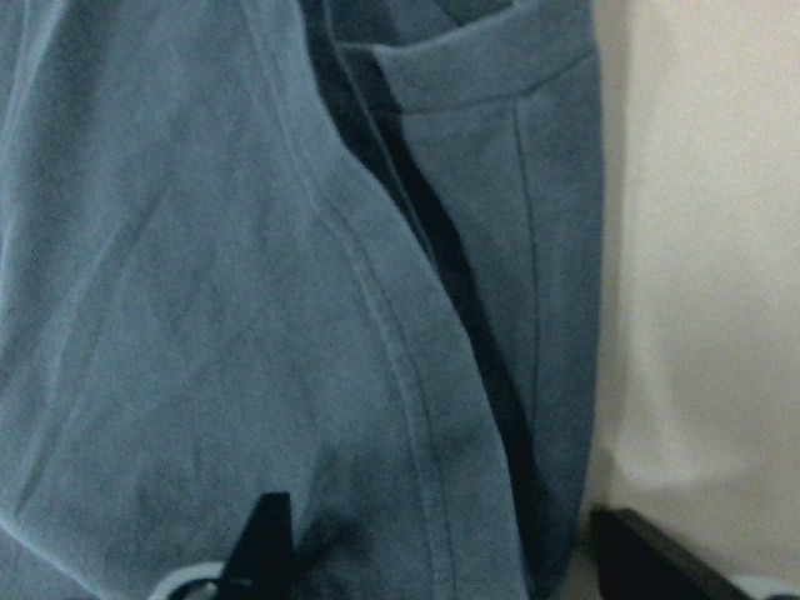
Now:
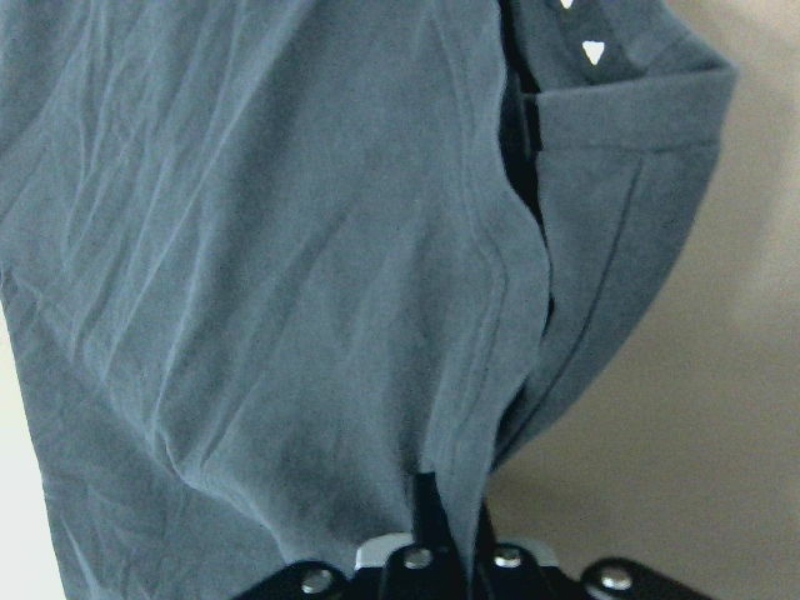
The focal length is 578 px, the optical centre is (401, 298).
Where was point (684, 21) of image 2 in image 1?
out of view
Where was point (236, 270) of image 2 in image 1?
[45, 274]
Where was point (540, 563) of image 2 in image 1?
on the gripper
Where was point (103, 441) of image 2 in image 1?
out of view
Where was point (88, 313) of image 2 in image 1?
out of view
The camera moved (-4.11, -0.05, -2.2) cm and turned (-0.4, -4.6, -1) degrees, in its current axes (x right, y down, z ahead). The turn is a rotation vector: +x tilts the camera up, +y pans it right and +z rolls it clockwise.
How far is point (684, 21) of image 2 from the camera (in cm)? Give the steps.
Same point in image 1: out of view, so can't triangulate
Depth by eye ≈ 16.2 cm
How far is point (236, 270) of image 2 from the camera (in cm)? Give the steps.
Same point in image 1: (45, 274)
Lens distortion: small
Corrected for the turn = (45, 274) rotated by (0.4, 4.6, 1) degrees = (106, 266)
Parallax in x = 106 - 236 = -130 px
Pixels from centre = 106 - 401 = -295 px
Depth = (focal length · move right - pixels from centre · move ahead) / parallax = (578 · (-4.11) - (-295) · (-2.2)) / (-130) = (-2375.58 - 649) / (-130) = -3024.58 / (-130) = 23.3 cm
